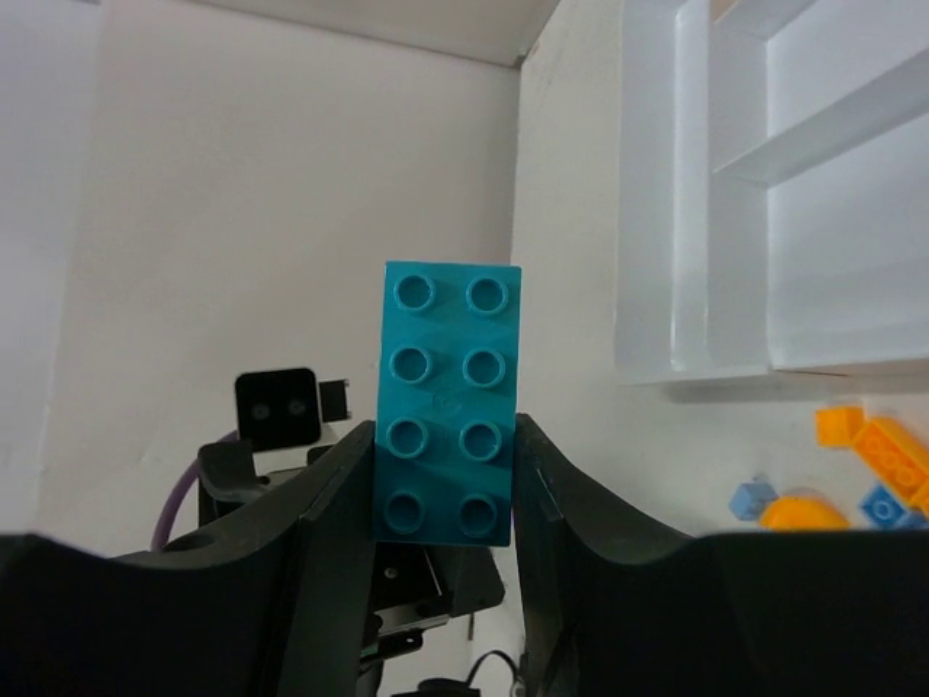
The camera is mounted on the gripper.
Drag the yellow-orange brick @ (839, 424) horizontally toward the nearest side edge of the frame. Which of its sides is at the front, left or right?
Right

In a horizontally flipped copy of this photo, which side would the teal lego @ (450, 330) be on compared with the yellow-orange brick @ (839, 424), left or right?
Right

